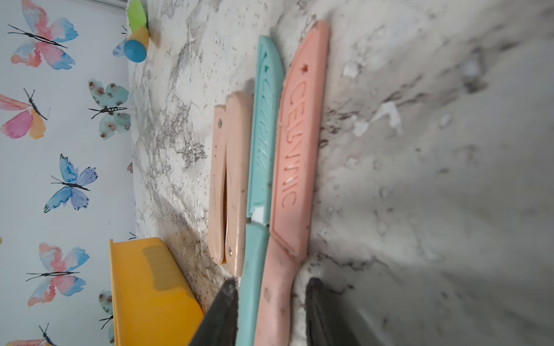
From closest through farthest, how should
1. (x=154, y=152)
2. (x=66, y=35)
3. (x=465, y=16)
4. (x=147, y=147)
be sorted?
(x=465, y=16), (x=154, y=152), (x=147, y=147), (x=66, y=35)

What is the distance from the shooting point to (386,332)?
0.081 meters

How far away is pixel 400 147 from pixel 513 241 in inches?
1.20

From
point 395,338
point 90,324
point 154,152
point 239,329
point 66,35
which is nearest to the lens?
point 395,338

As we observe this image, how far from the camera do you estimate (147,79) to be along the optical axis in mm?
374

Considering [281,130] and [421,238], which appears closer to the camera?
[421,238]

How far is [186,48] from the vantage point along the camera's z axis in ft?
0.697

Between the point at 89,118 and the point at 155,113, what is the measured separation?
15.74 inches

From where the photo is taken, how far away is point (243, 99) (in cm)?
12.3

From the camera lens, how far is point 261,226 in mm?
122

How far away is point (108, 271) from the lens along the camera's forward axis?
66.8cm

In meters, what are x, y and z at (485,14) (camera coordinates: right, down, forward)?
(0.047, -0.034, 0.055)

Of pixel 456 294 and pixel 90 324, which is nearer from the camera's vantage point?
pixel 456 294

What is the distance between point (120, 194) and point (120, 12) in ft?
1.500

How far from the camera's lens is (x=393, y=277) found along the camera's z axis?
7.7 centimetres

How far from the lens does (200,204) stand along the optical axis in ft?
0.695

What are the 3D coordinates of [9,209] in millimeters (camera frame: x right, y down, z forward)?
(-630, 80, 533)

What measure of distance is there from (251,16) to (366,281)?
0.130 m

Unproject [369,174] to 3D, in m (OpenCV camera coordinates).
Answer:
(0.030, 0.000, 0.080)

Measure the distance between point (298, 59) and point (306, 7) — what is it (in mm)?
23

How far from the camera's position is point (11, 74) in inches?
19.64

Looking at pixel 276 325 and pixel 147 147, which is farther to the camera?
pixel 147 147
